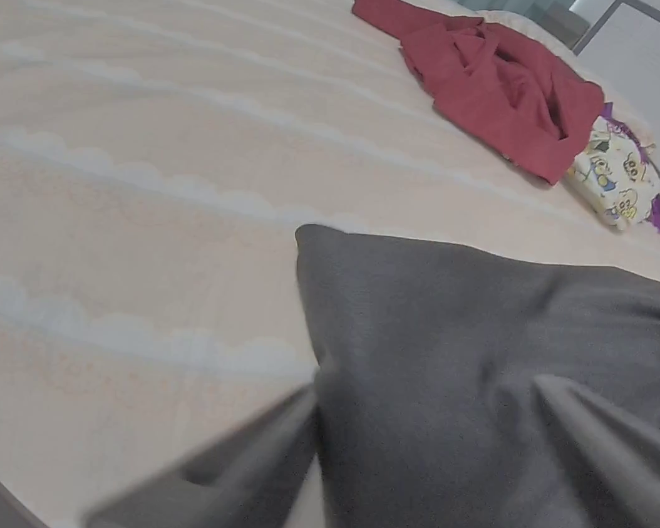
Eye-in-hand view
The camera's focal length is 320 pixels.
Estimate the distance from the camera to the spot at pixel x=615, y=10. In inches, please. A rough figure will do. Approximately 28 inches
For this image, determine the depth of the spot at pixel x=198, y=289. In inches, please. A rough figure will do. Approximately 6 inches
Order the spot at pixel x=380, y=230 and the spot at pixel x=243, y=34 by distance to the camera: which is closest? The spot at pixel x=380, y=230
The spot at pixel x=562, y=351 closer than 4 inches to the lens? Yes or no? No
